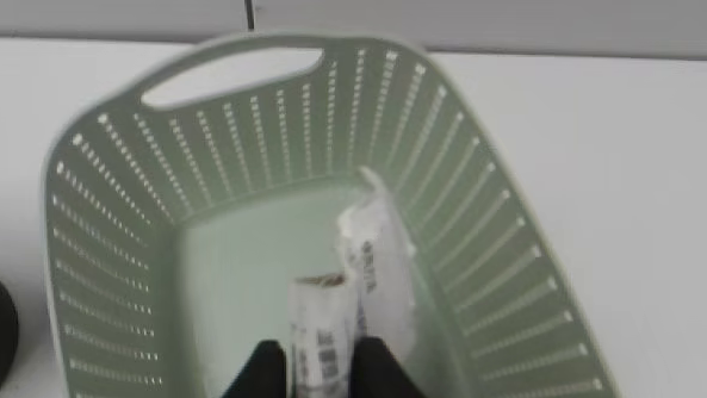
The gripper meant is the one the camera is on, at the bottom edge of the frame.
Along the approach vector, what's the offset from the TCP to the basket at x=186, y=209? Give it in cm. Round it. 15 centimetres
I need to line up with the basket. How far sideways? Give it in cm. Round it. Left 6 centimetres
